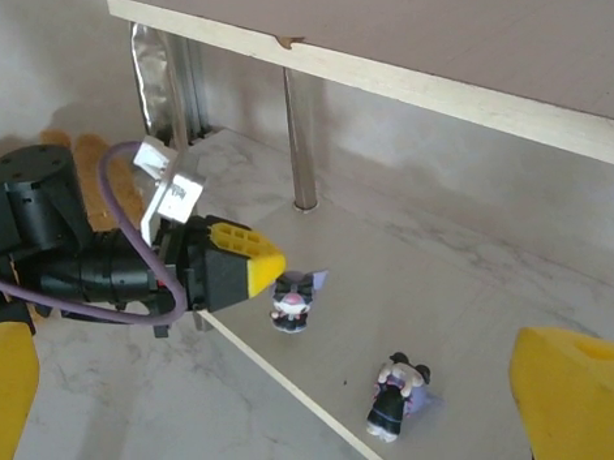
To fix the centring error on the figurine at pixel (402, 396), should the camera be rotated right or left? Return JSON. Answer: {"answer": "right"}
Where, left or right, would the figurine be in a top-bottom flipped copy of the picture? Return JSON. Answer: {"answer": "right"}
